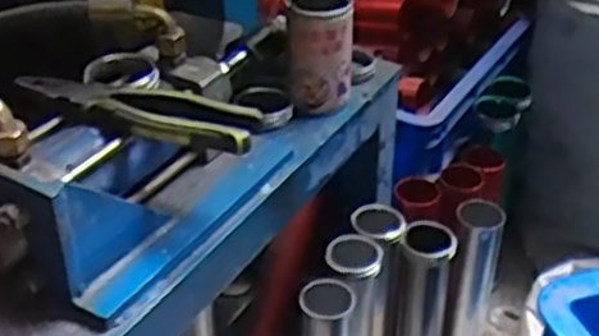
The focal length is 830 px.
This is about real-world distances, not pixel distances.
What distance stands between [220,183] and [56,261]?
18.5cm

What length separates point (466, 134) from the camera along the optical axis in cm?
113.6

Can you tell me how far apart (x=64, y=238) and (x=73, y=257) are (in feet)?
0.068

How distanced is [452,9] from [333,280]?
51.2 cm

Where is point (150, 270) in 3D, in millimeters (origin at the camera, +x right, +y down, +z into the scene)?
(-111, 76, 629)

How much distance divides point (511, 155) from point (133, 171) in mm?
807

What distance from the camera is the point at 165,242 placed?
2.155ft

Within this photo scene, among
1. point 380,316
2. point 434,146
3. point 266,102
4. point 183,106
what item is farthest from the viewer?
point 434,146

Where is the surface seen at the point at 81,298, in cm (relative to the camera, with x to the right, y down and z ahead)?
(-15.6, 9.3, 60.3)

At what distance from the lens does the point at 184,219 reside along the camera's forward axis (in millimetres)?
680

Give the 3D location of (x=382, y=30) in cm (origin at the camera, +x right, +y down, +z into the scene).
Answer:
(10.5, -17.6, 105.6)

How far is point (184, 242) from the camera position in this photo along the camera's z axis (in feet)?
2.173

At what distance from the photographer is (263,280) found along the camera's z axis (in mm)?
1077

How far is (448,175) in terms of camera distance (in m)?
0.991

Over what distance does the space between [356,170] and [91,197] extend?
1.419ft

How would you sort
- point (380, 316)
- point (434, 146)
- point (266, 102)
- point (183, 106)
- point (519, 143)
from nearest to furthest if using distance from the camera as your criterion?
point (183, 106) < point (266, 102) < point (380, 316) < point (434, 146) < point (519, 143)

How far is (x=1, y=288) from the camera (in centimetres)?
59.0

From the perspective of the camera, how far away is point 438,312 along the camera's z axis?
0.969 m

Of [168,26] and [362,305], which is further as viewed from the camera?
[362,305]

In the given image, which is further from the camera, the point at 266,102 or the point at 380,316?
the point at 380,316

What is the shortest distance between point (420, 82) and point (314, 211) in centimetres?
22.0

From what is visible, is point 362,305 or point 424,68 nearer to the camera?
point 362,305

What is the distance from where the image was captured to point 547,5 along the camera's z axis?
1.197 meters
